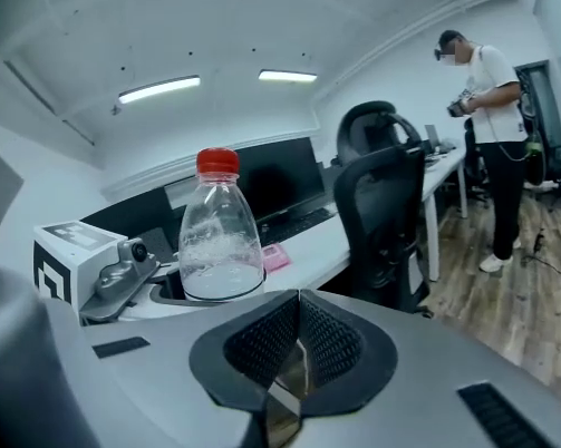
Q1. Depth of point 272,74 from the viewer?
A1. 2307 mm

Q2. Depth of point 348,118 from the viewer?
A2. 379 mm

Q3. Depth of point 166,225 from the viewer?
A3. 919 mm

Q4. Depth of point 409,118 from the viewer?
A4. 2176 mm

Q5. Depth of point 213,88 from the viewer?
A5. 2868 mm

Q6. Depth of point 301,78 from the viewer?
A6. 2621 mm

